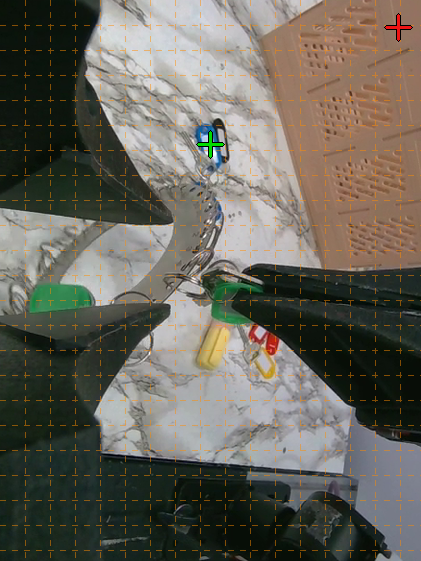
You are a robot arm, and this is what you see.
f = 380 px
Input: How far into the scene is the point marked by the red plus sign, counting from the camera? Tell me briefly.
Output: Around 14.9 in.
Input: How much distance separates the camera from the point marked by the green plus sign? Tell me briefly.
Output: 15.7 in or so.
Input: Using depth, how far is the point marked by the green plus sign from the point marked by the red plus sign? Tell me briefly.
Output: ~8.8 in
